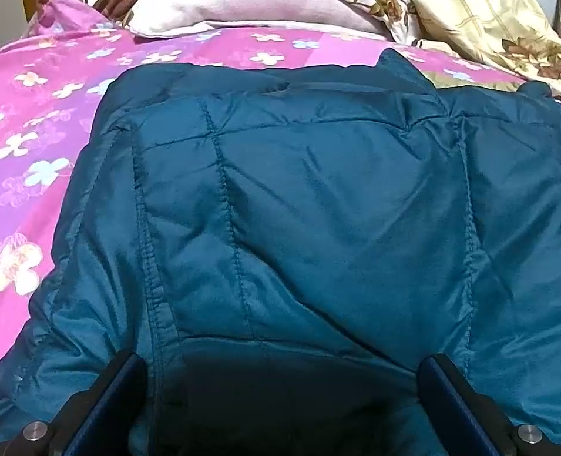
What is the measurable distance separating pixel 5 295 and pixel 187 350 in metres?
0.125

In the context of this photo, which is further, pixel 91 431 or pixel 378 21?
pixel 378 21

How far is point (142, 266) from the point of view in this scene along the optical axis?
0.111 metres

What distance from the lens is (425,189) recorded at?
11.3 centimetres

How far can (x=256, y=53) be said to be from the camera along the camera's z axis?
39.1 centimetres

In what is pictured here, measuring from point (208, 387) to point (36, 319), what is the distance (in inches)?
2.78

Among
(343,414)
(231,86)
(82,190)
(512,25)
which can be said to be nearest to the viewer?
(343,414)

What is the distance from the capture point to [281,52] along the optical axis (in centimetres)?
39.5

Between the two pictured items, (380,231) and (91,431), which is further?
(380,231)

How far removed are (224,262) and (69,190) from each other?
0.274 feet

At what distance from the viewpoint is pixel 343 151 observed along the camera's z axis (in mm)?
116

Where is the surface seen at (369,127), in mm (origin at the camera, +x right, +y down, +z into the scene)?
(30, -35, 118)

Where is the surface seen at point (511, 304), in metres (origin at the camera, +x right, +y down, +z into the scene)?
(0.080, 0.024, 0.105)

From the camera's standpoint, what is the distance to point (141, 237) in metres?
0.113

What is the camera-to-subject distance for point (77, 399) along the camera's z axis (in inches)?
2.92

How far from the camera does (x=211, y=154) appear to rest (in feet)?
0.383

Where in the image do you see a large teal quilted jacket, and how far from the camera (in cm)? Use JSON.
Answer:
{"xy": [346, 232], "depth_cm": 11.0}

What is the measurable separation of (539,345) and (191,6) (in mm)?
555
